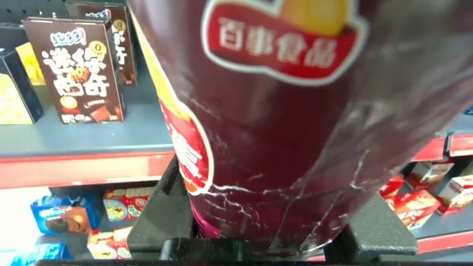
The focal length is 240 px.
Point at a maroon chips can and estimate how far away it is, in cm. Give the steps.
Position in the image: (75, 52)
Edge pixels: (66, 18), (83, 121)
Apparent span = √((83 − 66)² + (121 − 18)²) = 104 px
Actual span ≈ 14.3 cm
Depth = focal length × actual span / apparent span = 240 × 14.3 / 104 = 33.0 cm
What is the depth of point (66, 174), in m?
0.318
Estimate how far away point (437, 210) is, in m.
0.801
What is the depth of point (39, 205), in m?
0.584
